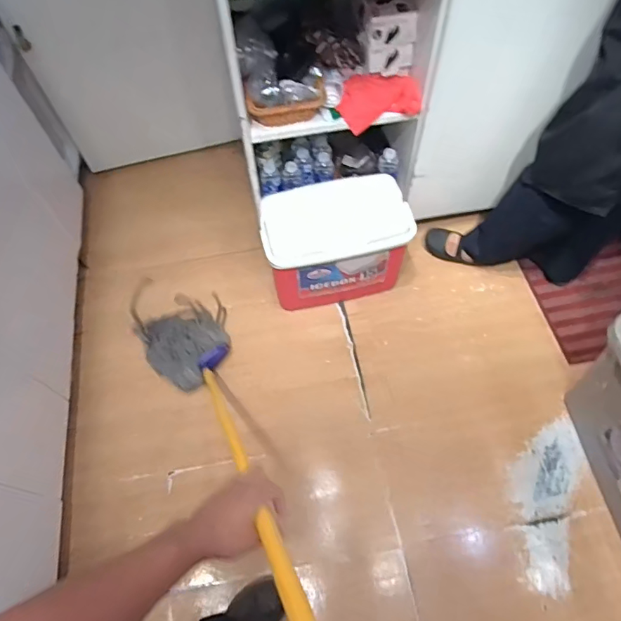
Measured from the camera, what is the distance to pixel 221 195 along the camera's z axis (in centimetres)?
182.9

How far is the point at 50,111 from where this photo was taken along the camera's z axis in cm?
157.8

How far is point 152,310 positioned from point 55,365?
1.250 feet

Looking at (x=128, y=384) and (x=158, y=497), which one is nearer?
(x=158, y=497)

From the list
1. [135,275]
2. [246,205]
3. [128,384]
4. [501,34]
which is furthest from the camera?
[246,205]

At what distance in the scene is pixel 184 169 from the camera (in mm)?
1889

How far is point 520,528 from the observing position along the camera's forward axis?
120.0 centimetres

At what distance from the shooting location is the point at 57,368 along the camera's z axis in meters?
1.18

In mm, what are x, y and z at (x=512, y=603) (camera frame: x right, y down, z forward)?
(473, 685, 1132)

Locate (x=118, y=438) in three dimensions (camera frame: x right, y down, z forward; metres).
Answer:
(-0.533, 0.355, 1.341)

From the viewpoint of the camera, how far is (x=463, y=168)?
1.46 m

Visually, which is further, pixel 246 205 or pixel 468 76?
pixel 246 205

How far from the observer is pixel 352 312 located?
149.5 cm

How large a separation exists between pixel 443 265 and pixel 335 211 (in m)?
0.45

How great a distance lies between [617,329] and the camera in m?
1.06

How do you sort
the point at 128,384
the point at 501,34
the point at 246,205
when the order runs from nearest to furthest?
the point at 501,34
the point at 128,384
the point at 246,205

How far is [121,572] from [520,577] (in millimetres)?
1091

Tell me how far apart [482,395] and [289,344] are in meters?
0.57

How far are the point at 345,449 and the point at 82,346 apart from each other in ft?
2.73

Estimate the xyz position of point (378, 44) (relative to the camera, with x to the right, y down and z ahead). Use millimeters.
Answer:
(167, -648, 1180)

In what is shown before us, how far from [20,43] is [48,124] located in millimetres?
281

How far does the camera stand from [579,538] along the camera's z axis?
120.9cm
